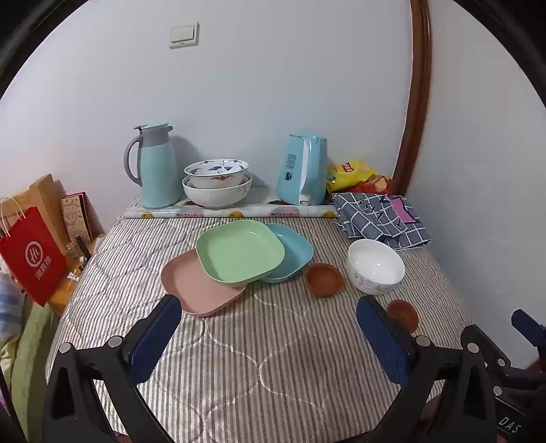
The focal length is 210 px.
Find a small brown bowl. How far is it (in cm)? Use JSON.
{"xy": [323, 279], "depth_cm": 38.2}
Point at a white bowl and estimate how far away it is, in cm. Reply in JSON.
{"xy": [374, 266], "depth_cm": 39.8}
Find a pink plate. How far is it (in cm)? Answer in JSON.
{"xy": [184, 279], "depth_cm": 36.3}
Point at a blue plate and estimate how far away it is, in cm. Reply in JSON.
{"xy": [298, 251], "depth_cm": 43.6}
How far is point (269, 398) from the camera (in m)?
0.22
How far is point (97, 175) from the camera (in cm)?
57.5
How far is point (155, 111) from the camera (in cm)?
50.2
